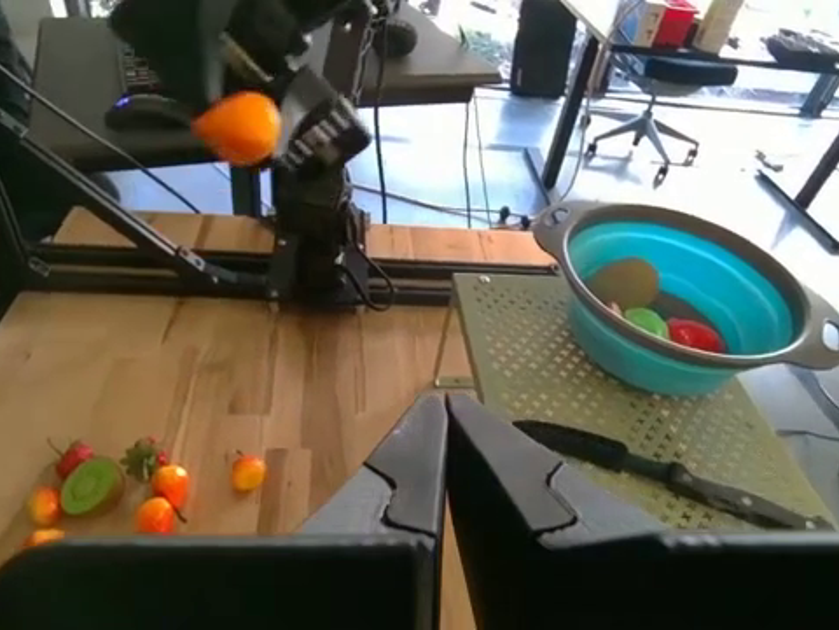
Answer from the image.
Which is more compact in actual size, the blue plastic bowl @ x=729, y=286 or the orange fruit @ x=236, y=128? The orange fruit
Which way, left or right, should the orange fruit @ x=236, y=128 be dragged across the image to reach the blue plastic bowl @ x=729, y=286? Right
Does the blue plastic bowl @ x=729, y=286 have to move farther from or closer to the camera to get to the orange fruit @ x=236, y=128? Closer
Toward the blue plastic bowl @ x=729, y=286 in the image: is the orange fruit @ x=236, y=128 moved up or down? Down
